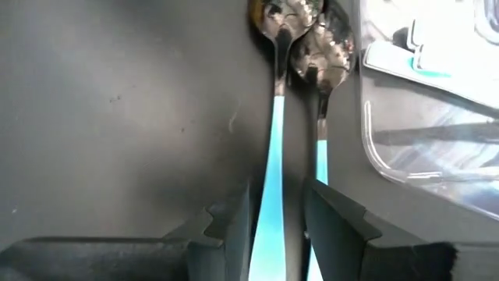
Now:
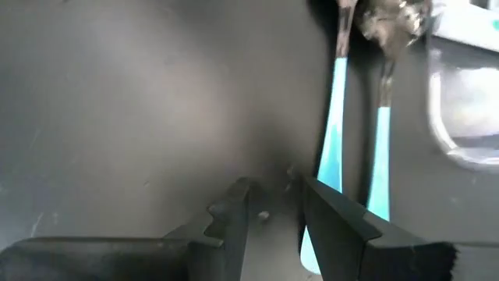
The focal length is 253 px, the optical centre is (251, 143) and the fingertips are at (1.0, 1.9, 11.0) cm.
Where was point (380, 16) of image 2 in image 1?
[314, 52]
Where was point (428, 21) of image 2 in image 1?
[357, 56]
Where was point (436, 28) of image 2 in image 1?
[365, 59]
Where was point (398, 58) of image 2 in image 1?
[330, 97]
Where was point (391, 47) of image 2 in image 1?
[324, 84]
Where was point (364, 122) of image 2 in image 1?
[307, 151]
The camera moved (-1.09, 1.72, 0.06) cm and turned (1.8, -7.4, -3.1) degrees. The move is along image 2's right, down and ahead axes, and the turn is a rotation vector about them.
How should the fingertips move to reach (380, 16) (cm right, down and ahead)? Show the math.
In image 1: (314, 52)
Lens distortion: small
With the camera's turn undone = (314, 52) rotated by (-1.8, 7.4, 3.1) degrees = (354, 62)
Shift in y = 62 - 16 = 46 px
Pixels from centre = 62 - 143 = -81 px
Depth = (focal length * move down - pixels from centre * move ahead) / shift = (253 * 1.72 - (-81) * 0.06) / 46 = (435.16 - (-4.86)) / 46 = 440.02 / 46 = 9.6 cm
Right of the camera = (x - centre x) * depth / focal length = (380 - 251) * 9.6 / 253 = 4.9 cm
Down from the camera = (y - centre y) * depth / focal length = (16 - 143) * 9.6 / 253 = -4.8 cm
Offset = (right, down, depth) - fingertips = (4.9, -4.8, 9.6) - (1.0, 1.9, 11.0) = (3.9, -6.7, -1.4) cm
Would closing now pinch that exact spot? no
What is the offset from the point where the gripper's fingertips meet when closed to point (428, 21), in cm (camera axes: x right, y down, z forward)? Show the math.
In image 1: (357, 56)
Lens distortion: small
With the camera's turn undone = (357, 56) rotated by (-1.8, 7.4, 3.1) degrees = (401, 66)
Shift in y = 66 - 21 = 45 px
Pixels from centre = 66 - 143 = -77 px
Depth = (focal length * move down - pixels from centre * move ahead) / shift = (253 * 1.72 - (-77) * 0.06) / 45 = (435.16 - (-4.62)) / 45 = 439.78 / 45 = 9.8 cm
Right of the camera = (x - centre x) * depth / focal length = (428 - 251) * 9.8 / 253 = 6.9 cm
Down from the camera = (y - centre y) * depth / focal length = (21 - 143) * 9.8 / 253 = -4.7 cm
Offset = (right, down, depth) - fingertips = (6.9, -4.7, 9.8) - (1.0, 1.9, 11.0) = (5.9, -6.6, -1.2) cm
Would closing now pinch that exact spot? no
